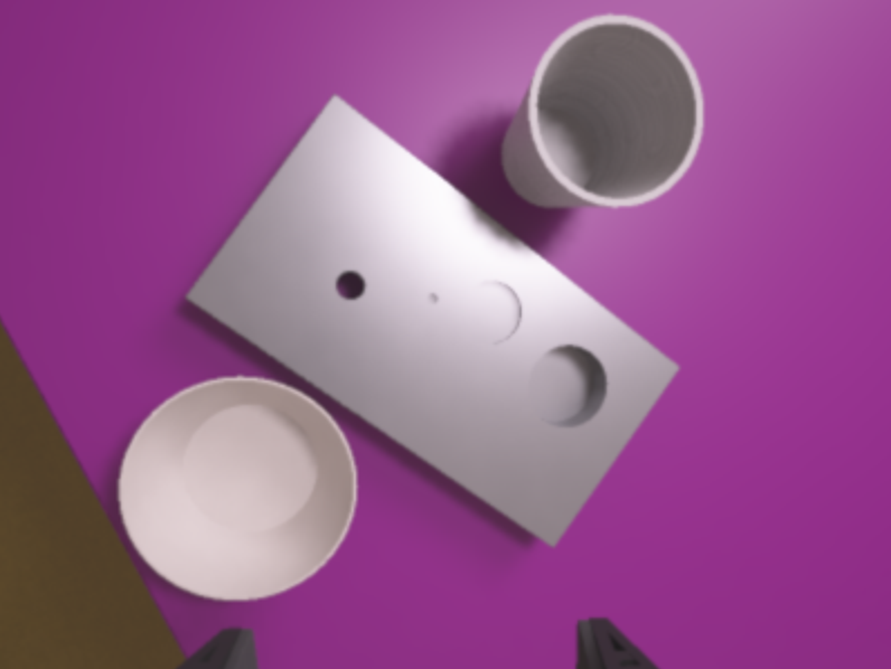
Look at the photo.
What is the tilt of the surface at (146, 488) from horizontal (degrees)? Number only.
68
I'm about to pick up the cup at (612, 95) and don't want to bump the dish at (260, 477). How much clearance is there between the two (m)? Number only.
0.138
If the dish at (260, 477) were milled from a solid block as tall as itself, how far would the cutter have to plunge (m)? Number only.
0.042
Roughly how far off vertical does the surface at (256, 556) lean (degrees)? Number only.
23
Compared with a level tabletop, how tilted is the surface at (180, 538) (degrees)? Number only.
67
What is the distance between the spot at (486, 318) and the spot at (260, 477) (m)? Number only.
0.138
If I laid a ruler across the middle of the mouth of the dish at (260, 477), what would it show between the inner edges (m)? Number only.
0.098
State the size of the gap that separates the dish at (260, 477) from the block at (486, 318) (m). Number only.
0.010
